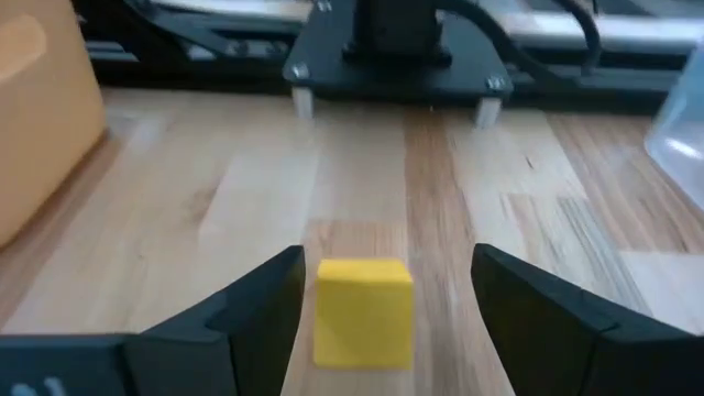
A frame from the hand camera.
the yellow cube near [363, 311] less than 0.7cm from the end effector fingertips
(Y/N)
N.
